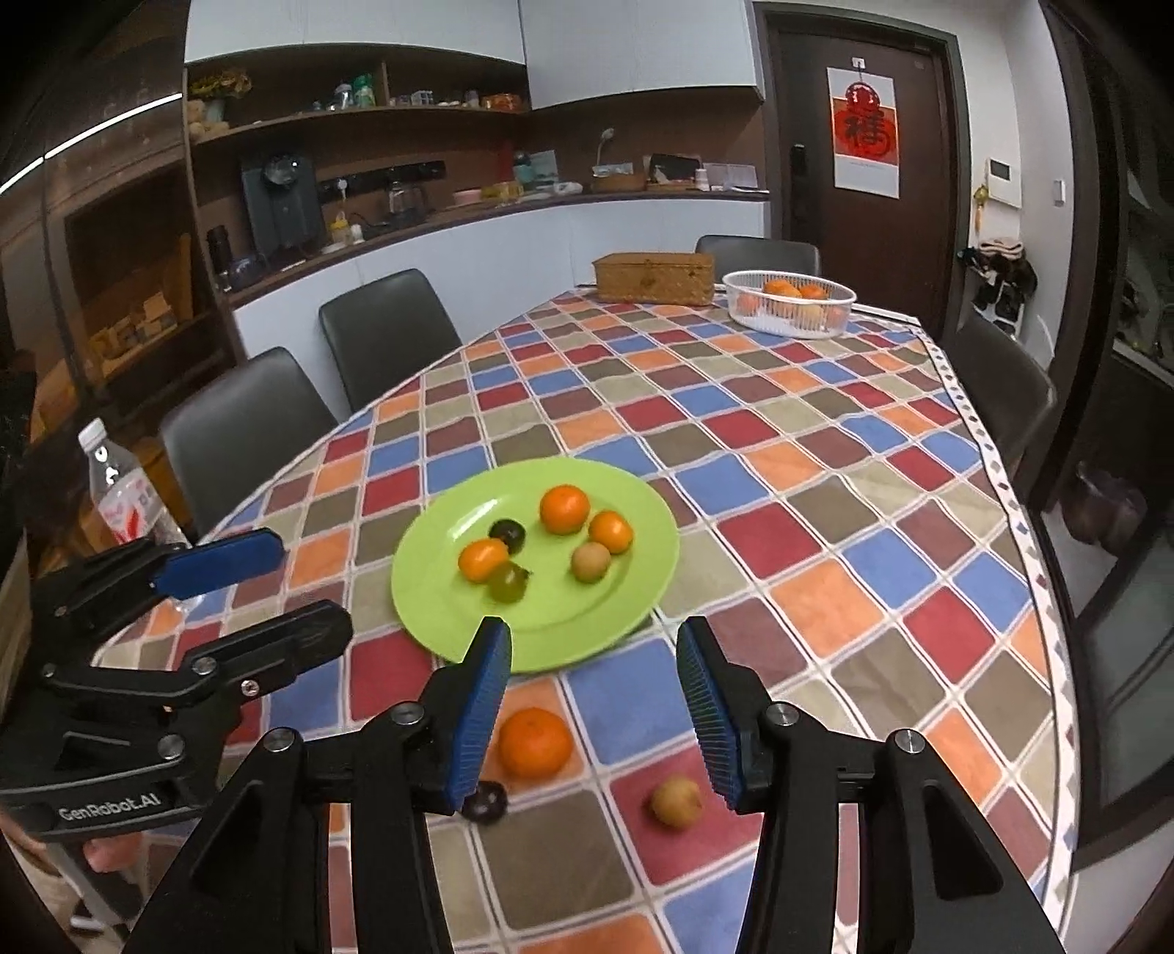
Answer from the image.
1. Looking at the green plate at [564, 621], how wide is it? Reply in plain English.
It's about 21.6 cm across.
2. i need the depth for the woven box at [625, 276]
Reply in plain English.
Depth: 89.0 cm.
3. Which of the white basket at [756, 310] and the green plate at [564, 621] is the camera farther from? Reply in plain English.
Probably the white basket.
